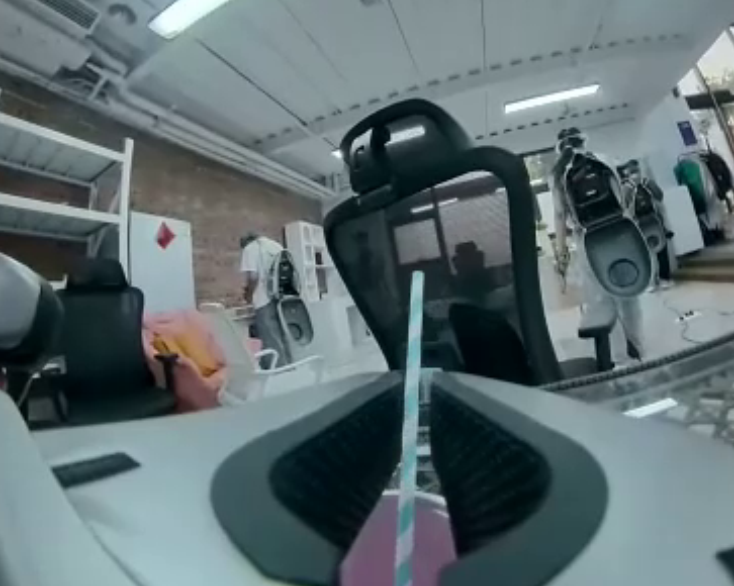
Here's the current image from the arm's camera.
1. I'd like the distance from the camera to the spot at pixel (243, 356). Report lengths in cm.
It's roughly 133.9 centimeters from the lens.
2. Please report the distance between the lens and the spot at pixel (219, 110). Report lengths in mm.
I'd estimate 2814 millimeters.
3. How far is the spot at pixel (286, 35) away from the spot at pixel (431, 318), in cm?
Close to 259.5 centimeters.
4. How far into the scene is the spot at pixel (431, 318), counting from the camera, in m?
It's about 0.643 meters away.
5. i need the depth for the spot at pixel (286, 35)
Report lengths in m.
Around 1.928 meters.
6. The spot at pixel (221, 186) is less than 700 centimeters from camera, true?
Yes.
